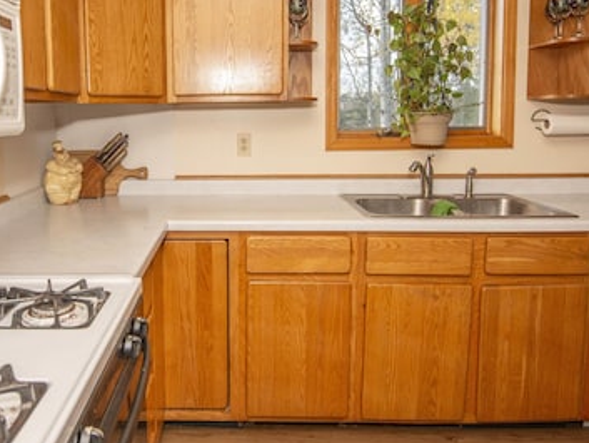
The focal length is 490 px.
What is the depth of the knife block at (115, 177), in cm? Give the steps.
Edges: (82, 174), (148, 174)
Actual span ≈ 32.1 cm
Span in pixels = 148 - 82 = 66 px
Distance from the camera = focal length * actual span / span in pixels = 490 * 32.1 / 66 = 238.3 cm
